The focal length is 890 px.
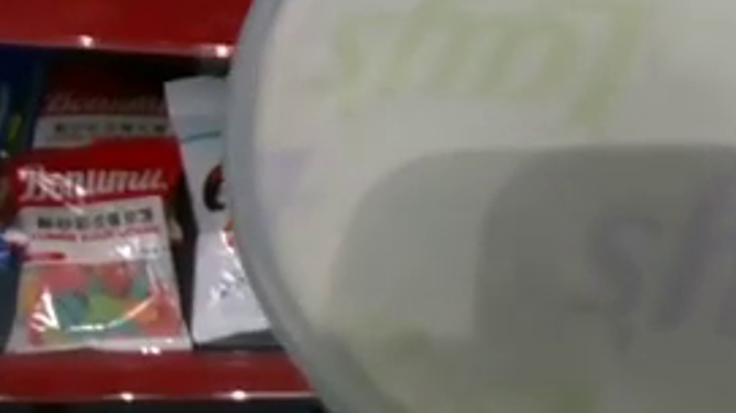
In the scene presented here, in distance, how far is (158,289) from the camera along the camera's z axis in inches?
29.07

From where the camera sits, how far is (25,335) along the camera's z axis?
732 mm

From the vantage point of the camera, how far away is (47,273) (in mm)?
742

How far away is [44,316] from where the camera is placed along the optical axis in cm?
73.4

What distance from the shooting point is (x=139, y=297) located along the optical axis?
73.6 cm

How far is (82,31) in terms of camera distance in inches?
15.07

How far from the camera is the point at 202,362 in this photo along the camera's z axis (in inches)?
28.89
